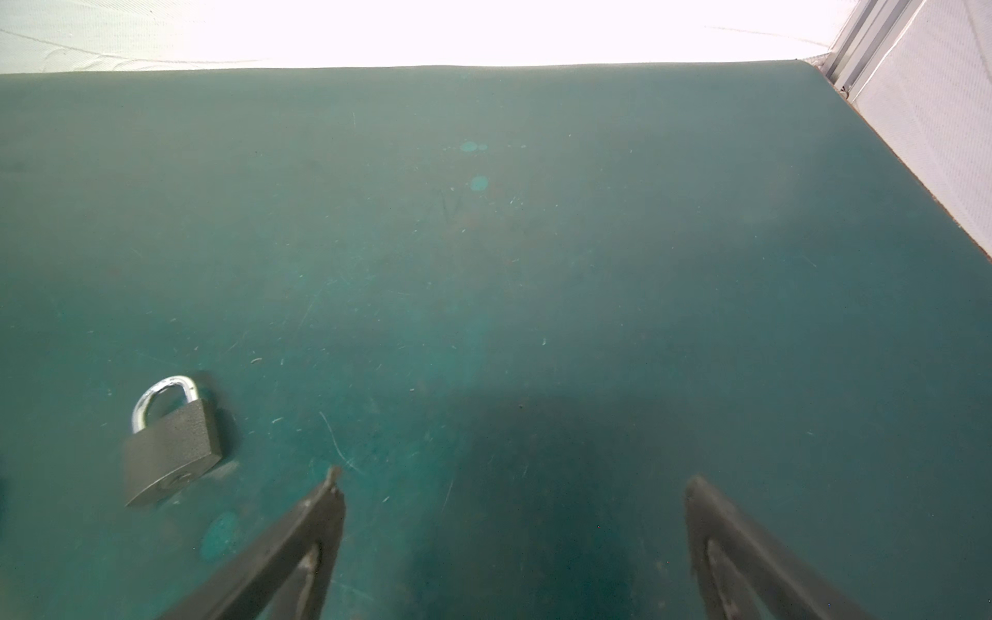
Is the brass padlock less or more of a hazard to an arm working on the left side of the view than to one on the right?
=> more
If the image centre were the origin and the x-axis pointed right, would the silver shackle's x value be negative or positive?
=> negative
